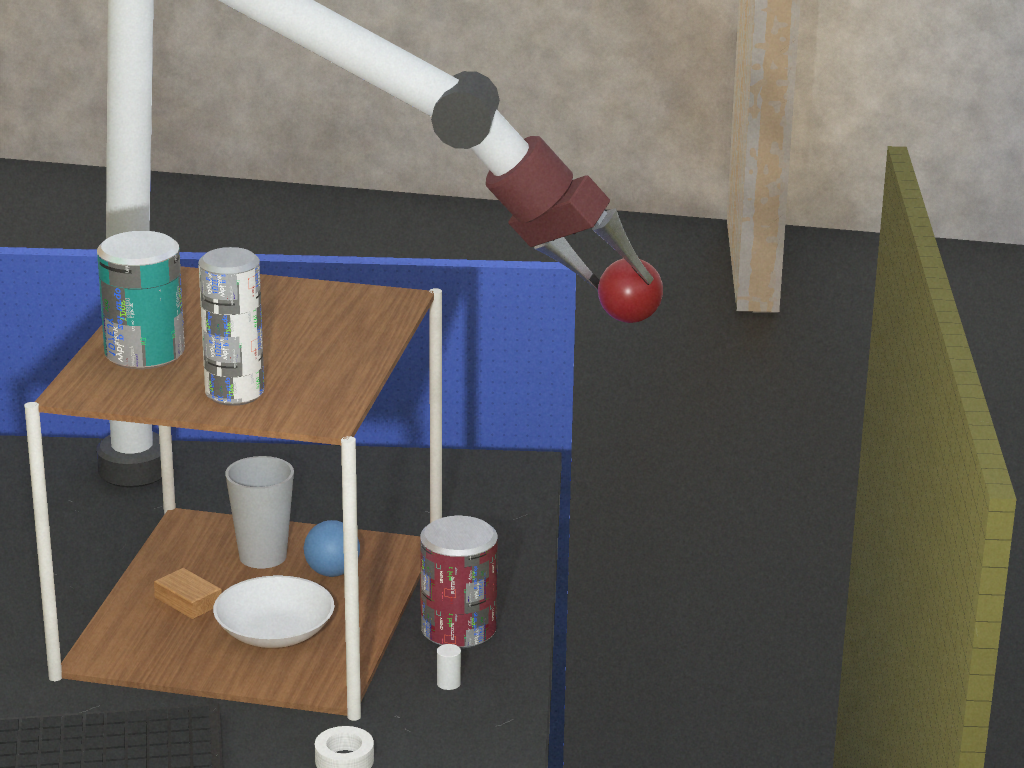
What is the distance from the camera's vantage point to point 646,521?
3852mm

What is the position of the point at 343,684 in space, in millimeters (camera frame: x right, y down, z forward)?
(-158, 281, 2204)

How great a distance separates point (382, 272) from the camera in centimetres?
272.0

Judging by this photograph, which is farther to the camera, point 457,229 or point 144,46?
point 457,229

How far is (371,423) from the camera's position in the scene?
2.808 m

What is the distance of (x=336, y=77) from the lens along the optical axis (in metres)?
5.055

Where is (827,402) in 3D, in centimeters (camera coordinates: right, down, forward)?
(56.9, 3.3, 424.9)

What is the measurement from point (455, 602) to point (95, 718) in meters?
0.356

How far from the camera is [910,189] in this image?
2.366 m

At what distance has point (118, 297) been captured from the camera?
6.979 feet

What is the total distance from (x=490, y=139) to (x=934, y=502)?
57.4 cm

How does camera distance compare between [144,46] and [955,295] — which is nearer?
[144,46]

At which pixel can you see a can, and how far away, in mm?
(231, 325), 2057 mm

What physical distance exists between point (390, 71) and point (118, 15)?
11.01 inches

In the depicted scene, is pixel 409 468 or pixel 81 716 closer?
pixel 81 716

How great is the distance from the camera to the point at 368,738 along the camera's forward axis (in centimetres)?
210.5

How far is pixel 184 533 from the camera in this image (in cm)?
245.3

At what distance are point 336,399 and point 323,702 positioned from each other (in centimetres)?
28.9
